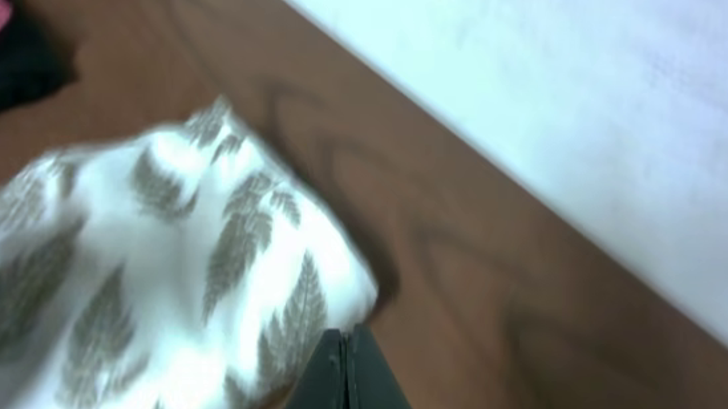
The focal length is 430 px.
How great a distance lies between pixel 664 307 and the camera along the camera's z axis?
1.066 ft

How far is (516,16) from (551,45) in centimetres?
3.2

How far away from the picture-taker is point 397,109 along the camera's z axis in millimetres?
406

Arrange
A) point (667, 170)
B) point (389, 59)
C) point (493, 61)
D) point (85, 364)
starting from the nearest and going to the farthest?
point (85, 364) → point (667, 170) → point (493, 61) → point (389, 59)

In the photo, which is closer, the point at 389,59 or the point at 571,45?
the point at 571,45

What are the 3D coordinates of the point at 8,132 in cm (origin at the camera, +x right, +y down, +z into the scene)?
(-30.1, -6.1, 34.8)

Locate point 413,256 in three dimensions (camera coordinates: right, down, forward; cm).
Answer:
(3.7, 3.9, 32.5)

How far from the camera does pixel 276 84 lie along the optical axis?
1.339 feet

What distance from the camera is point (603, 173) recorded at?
1.023 ft

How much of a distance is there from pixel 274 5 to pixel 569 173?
1.158 feet

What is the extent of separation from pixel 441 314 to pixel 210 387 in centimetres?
15.8

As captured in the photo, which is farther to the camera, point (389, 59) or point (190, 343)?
point (389, 59)

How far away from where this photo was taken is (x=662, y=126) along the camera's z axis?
0.26m

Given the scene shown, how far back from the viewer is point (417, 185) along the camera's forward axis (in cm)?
36.1

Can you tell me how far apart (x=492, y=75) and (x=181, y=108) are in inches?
10.54

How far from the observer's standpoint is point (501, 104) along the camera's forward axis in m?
0.34

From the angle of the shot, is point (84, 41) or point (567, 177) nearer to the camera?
point (567, 177)

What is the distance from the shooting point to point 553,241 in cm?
34.5

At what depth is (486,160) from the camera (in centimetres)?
38.3

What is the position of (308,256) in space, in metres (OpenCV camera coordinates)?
(-0.034, 0.032, 0.263)

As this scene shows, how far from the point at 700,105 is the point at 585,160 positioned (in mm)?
81

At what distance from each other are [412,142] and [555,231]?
13.9 cm

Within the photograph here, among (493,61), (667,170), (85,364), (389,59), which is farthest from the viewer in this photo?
(389,59)
